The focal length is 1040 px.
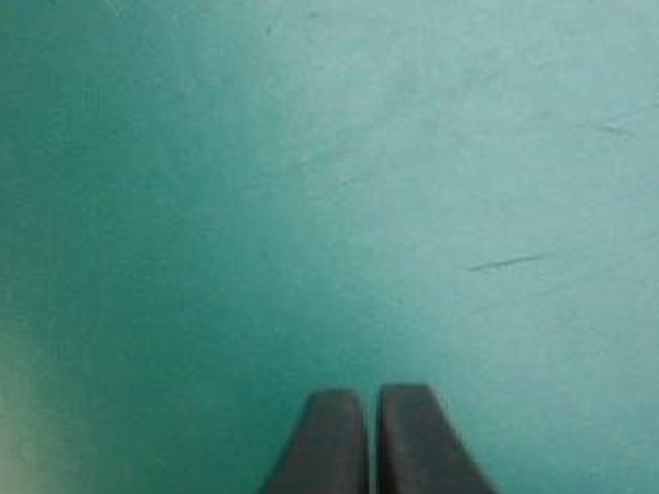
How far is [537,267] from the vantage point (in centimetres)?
20.3

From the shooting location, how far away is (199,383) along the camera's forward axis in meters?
0.20

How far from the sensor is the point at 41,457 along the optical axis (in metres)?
0.20

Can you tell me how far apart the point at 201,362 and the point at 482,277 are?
0.06 meters

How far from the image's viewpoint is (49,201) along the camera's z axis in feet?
0.68

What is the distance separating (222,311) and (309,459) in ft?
0.35

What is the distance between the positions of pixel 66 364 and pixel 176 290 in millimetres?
25

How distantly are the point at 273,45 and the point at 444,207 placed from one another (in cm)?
4.7

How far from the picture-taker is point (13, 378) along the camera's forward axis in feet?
0.67

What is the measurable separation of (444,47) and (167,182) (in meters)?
0.06

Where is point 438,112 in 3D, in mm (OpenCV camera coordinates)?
(22, -27, 205)

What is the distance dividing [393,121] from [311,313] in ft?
0.14

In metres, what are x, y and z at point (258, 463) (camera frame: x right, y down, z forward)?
(-0.013, 0.041, 0.202)

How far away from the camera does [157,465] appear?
20.2cm

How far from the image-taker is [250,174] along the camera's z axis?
0.20 m

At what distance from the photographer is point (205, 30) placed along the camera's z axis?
208mm

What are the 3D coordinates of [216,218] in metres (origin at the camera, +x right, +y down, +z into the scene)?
(-0.022, -0.006, 0.205)

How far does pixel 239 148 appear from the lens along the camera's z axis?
0.21 metres
